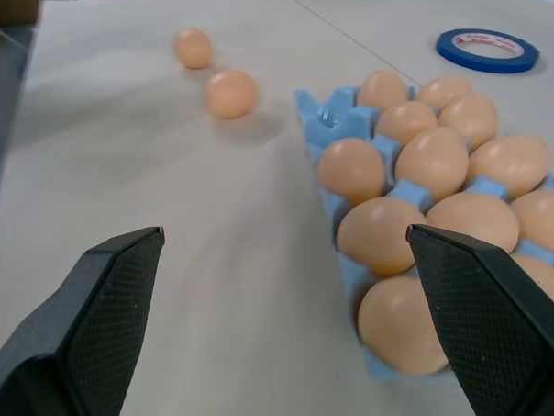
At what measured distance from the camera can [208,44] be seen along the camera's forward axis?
1.314 feet

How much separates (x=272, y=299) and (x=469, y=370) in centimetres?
13.2

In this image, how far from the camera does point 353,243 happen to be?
0.199 meters

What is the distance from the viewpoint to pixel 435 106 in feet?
0.963

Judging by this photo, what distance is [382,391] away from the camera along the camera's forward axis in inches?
6.34

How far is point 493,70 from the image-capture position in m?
0.415

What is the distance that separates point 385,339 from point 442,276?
87 mm

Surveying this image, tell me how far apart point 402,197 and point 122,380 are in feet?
0.623

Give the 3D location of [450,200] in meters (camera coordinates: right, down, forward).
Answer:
(0.100, -0.004, 0.209)

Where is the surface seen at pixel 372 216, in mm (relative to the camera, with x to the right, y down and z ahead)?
(52, 4, 199)

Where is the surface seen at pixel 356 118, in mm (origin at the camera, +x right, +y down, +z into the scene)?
(62, -69, 284)

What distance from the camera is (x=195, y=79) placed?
39.7 centimetres

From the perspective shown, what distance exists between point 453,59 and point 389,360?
1.311 feet

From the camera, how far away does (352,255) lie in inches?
7.82

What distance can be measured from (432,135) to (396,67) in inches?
8.76

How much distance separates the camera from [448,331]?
8.4 centimetres

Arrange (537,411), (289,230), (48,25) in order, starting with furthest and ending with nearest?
(48,25), (289,230), (537,411)

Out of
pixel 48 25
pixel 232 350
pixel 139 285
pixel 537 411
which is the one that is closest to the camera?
pixel 537 411

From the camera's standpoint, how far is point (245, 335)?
183 mm

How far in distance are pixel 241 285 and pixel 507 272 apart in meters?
0.153

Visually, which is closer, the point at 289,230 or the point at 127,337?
the point at 127,337

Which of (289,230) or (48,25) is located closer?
(289,230)
